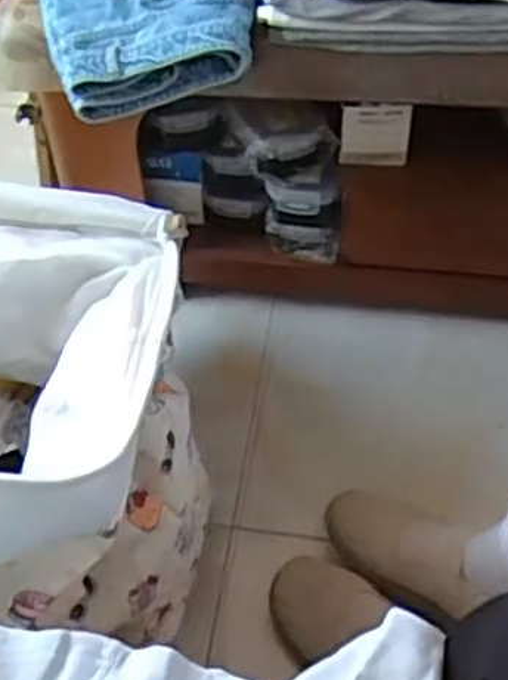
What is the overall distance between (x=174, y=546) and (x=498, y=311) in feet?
1.894

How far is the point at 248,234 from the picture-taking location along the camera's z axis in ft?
4.025

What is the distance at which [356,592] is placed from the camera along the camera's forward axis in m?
0.978

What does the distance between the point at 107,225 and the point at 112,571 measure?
0.338 m

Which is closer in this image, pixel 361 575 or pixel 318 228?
pixel 361 575

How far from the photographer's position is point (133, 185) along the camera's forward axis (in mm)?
1165

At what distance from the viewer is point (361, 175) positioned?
1.115 m

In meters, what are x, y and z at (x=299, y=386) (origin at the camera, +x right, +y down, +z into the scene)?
(0.059, 0.060, 1.233)

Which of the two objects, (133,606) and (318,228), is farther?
(318,228)

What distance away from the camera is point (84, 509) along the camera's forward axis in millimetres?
659

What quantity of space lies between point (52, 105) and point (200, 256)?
1.000 ft

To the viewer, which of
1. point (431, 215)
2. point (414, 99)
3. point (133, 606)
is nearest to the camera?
point (133, 606)

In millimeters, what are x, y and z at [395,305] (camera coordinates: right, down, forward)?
(191, -49, 1256)

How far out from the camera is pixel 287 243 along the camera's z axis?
1215mm

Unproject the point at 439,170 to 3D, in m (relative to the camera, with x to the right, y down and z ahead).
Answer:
(0.221, -0.203, 1.089)

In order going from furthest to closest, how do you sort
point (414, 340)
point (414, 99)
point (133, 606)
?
point (414, 340) > point (414, 99) > point (133, 606)

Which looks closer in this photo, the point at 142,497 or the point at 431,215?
the point at 142,497

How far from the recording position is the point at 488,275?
1189mm

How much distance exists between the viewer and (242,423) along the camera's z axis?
3.998 ft

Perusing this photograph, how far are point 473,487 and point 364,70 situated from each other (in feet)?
1.787

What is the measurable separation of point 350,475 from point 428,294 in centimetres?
25.9

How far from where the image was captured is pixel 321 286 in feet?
4.088

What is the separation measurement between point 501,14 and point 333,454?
596 millimetres
